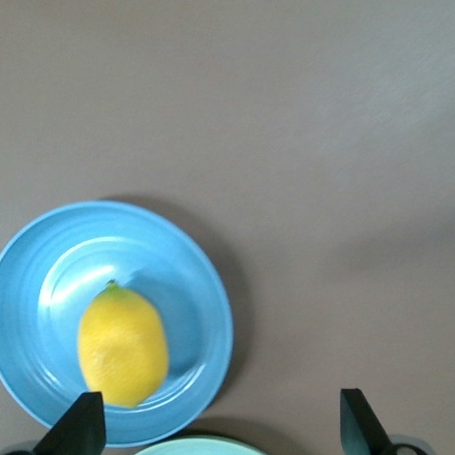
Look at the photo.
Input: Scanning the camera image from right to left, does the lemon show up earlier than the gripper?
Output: no
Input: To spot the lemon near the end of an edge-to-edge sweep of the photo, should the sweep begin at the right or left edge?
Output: right
